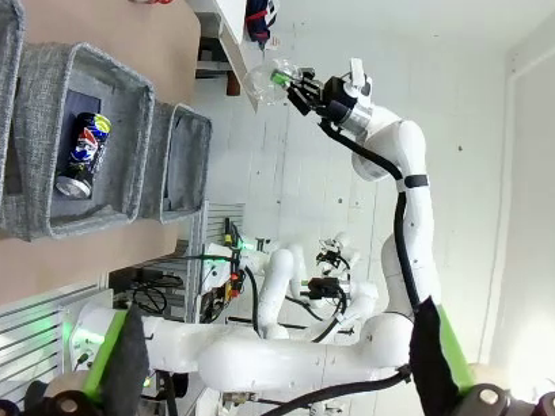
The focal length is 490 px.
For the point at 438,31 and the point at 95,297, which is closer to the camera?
the point at 95,297

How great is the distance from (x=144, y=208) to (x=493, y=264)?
3.235m

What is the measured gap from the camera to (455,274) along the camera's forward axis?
349.8cm

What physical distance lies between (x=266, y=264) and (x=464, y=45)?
8.207ft

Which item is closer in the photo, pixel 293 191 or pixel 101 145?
pixel 101 145

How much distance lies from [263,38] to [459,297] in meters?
2.315

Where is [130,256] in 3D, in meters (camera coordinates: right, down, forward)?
(-0.284, 0.096, 0.925)

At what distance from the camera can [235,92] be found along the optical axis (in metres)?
3.699

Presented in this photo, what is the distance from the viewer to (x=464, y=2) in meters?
2.735

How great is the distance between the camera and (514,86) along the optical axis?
324.7 centimetres

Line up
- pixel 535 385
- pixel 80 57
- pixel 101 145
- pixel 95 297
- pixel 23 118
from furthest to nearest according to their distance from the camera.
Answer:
pixel 535 385, pixel 95 297, pixel 101 145, pixel 80 57, pixel 23 118

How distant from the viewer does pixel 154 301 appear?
8.067ft

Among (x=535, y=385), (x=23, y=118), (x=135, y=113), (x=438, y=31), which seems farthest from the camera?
(x=438, y=31)

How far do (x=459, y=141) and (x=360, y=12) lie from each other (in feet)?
3.916

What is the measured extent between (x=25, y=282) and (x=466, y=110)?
137.37 inches

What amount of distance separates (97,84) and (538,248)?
2.882m

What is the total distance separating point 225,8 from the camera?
148.6 cm

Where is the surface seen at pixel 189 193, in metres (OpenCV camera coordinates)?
(-0.202, -0.034, 1.119)

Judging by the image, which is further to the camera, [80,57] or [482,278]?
[482,278]

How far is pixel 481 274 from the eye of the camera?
3468 mm

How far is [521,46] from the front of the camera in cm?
308.2

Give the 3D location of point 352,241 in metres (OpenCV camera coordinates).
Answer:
(0.549, 0.250, 3.583)

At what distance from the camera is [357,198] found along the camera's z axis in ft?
11.750
